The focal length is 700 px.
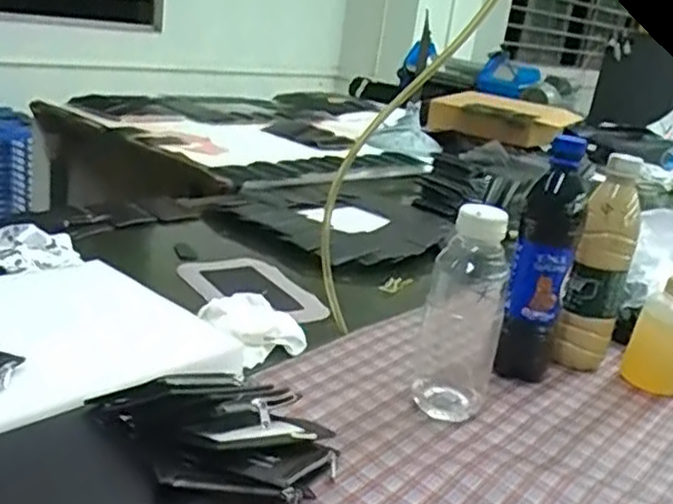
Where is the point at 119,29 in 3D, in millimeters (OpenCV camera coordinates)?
(-800, -820, 2571)

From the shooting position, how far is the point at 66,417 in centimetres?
50.6

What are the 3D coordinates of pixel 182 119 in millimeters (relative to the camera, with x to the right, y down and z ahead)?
(-370, -320, 1681)

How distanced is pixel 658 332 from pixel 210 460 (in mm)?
472

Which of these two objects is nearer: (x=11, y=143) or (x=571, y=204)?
(x=571, y=204)

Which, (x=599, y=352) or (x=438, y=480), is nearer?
(x=438, y=480)

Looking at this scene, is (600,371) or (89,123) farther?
(89,123)

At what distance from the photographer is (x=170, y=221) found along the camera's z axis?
114.9 centimetres

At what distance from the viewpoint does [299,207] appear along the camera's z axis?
119.0 cm

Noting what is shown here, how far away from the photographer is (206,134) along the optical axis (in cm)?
163.2

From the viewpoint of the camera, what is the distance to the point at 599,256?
698 millimetres

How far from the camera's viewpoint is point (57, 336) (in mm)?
738

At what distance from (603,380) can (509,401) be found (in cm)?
14.0

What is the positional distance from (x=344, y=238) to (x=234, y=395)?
656mm

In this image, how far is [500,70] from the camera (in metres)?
2.321

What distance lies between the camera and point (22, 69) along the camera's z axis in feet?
7.773

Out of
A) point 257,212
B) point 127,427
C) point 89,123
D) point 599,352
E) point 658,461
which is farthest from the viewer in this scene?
point 89,123

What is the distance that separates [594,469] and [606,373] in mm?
200

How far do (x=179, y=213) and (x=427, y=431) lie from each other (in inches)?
27.82

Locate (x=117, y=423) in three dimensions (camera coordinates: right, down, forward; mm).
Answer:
(-157, 123, 500)

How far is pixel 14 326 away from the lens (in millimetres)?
732

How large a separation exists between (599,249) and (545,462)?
0.779 feet

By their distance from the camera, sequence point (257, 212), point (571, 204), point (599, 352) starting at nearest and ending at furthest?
1. point (571, 204)
2. point (599, 352)
3. point (257, 212)
